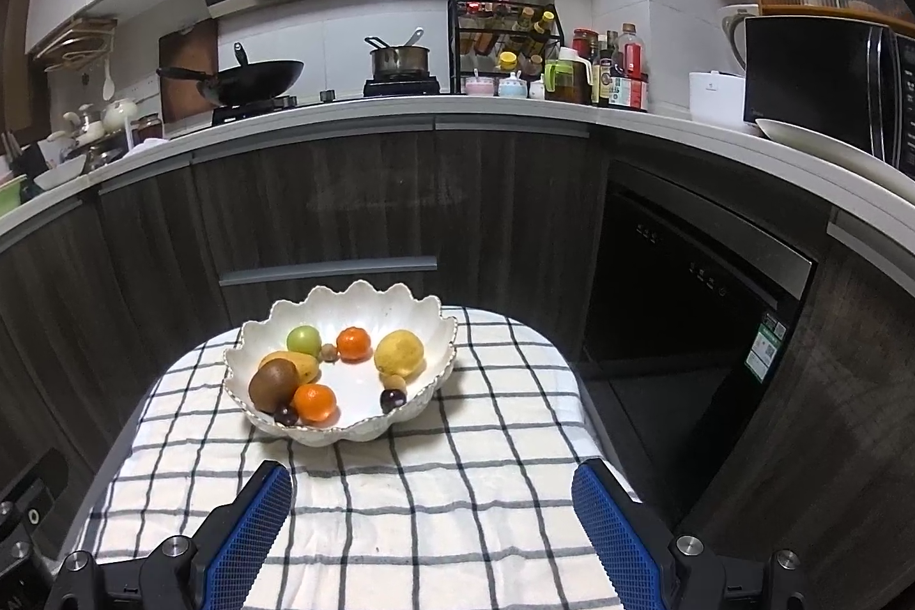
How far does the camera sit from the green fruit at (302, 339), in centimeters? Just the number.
49.5
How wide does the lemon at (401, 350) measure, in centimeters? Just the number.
5.7
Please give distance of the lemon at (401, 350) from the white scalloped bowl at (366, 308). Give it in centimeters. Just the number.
14.0
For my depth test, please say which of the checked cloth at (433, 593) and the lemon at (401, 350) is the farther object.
lemon
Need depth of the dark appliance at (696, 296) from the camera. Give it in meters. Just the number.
0.525
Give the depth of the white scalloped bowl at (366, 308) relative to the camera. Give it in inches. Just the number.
22.3
